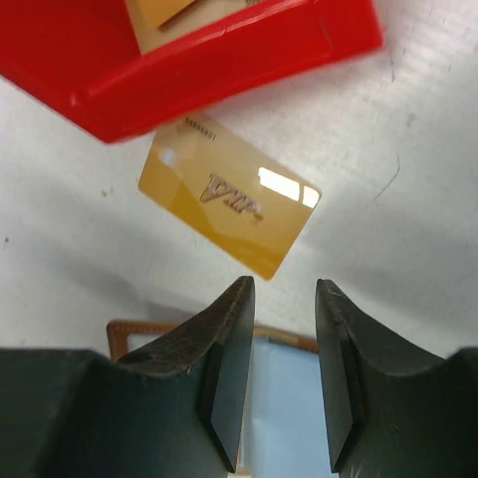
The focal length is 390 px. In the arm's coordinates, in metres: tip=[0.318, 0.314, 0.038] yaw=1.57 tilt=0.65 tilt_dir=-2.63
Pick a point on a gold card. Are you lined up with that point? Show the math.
Gold card: pixel (206, 174)
Spot straight below the gripper: (312, 255)
Offset right in the image: about -0.053 m
Offset up in the image: about 0.034 m
Image right, in the arm's axes = (cos(yaw), sin(yaw)) = (cos(1.57), sin(1.57)) = (0.001, 1.000)
Image up, in the arm's axes = (-sin(yaw), cos(yaw)) = (-1.000, 0.001)
Move = offset right * image right + offset up * image up = -0.053 * (0.001, 1.000) + 0.034 * (-1.000, 0.001) = (-0.034, -0.053) m
New position = tip + move = (0.318, 0.314) + (-0.034, -0.053) = (0.284, 0.261) m
Length of the move = sqrt((-0.034)^2 + (-0.053)^2) = 0.063 m
Lined up (within 0.02 m)? 0.063 >= 0.02, so no
